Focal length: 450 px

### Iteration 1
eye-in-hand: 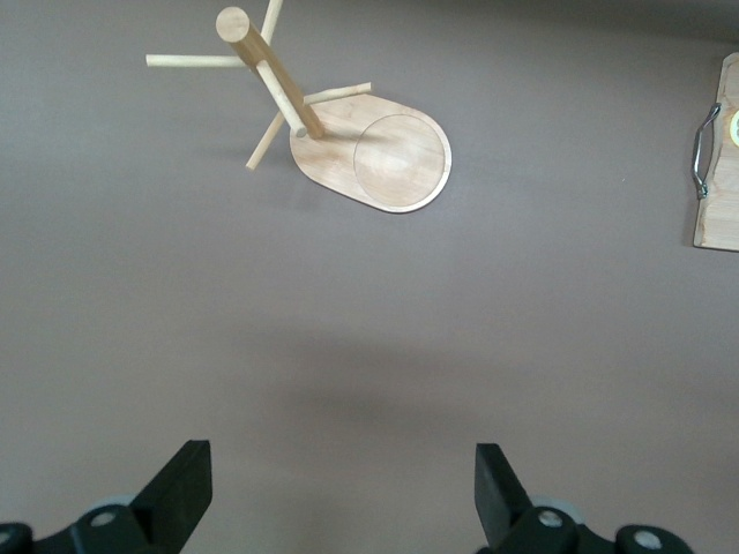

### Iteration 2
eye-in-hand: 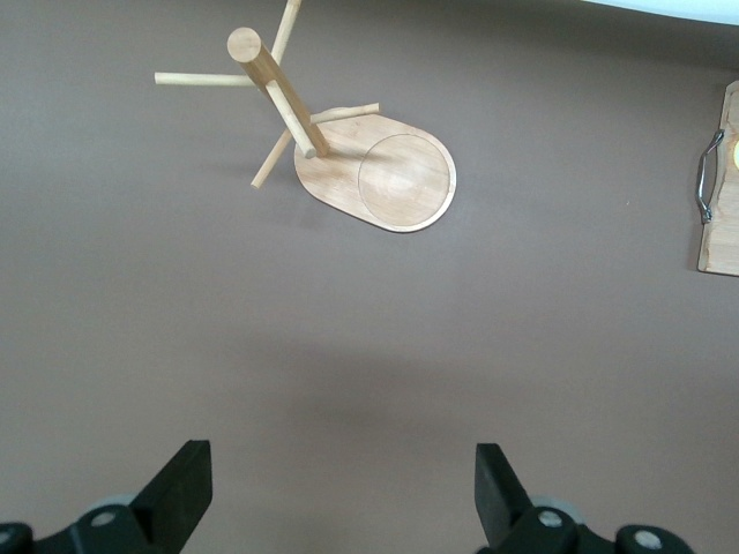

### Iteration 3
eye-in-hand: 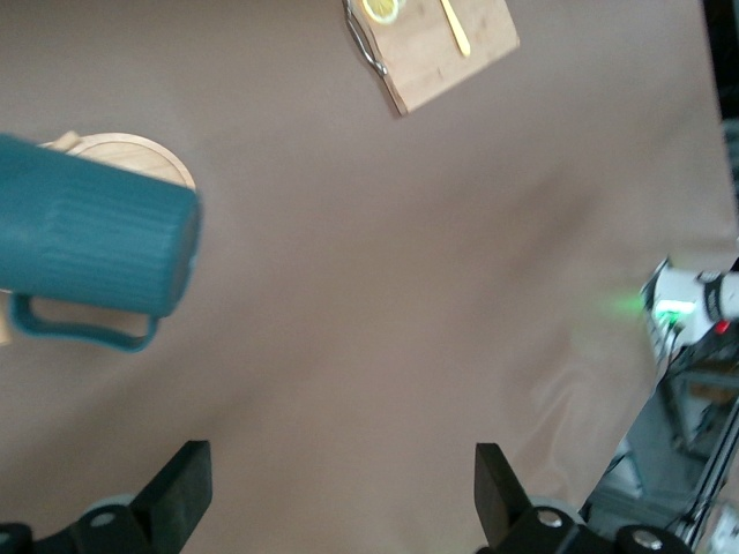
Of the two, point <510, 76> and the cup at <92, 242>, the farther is point <510, 76>.
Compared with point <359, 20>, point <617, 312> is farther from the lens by 0.42 meters.
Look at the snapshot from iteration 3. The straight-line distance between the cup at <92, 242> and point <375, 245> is 0.45 meters.
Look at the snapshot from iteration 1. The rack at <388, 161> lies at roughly 0.59 meters from the camera.
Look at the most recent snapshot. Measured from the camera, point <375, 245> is 0.64 meters away.
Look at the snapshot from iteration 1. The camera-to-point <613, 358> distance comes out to 0.59 meters.
